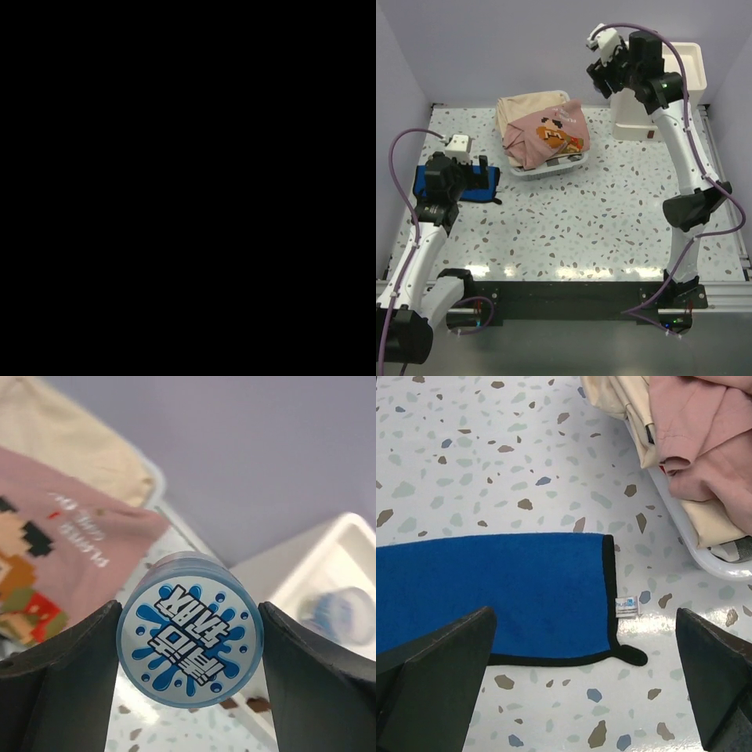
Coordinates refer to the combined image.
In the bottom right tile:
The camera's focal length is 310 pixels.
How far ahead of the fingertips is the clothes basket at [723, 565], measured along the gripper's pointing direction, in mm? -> 81
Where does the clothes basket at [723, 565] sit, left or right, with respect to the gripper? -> right
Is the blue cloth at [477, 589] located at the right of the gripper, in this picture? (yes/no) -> no
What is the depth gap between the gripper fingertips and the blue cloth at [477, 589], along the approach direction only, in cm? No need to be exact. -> 12
